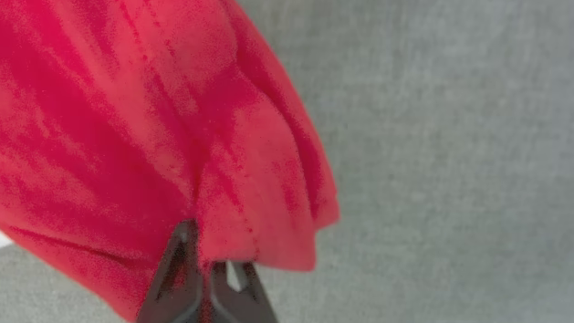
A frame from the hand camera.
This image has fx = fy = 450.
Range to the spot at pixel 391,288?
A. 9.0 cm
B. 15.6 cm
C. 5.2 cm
B.
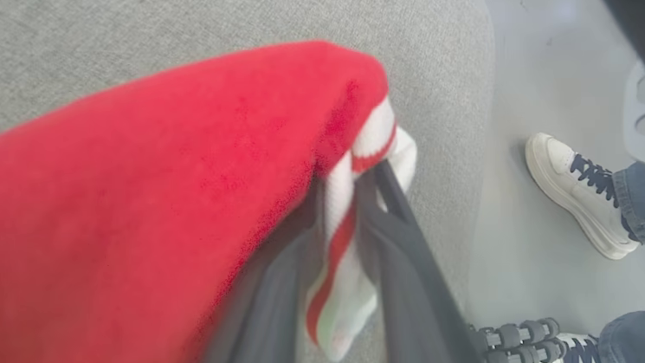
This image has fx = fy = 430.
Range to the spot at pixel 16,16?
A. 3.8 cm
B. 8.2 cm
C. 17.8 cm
C.
